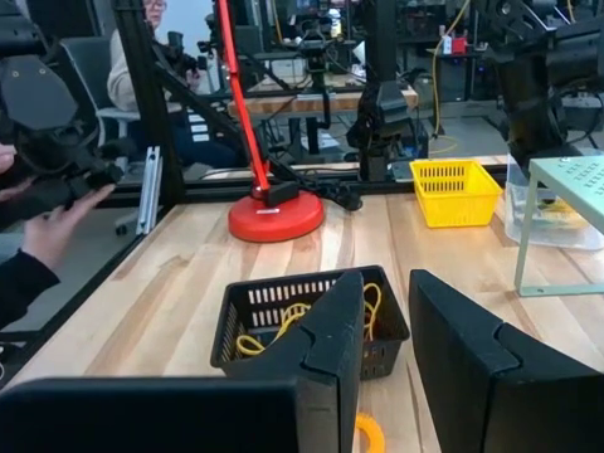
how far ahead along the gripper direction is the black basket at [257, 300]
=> 25.7 cm along the approach axis.
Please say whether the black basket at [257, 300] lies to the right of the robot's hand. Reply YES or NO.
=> NO.
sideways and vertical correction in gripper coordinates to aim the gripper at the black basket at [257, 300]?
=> It's 10.6 cm left and 15.7 cm down in the gripper's frame.
